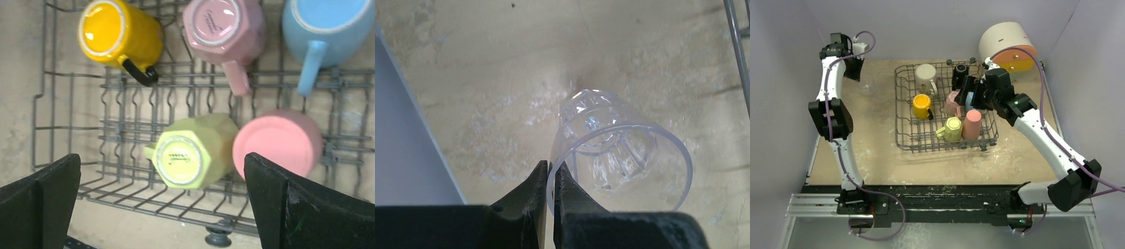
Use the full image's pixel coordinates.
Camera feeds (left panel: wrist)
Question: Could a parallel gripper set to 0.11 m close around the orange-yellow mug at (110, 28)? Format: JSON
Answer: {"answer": true}

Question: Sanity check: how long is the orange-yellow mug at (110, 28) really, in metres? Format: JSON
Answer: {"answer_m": 0.117}

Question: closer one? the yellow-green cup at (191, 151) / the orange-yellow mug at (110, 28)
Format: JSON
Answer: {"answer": "yellow-green cup"}

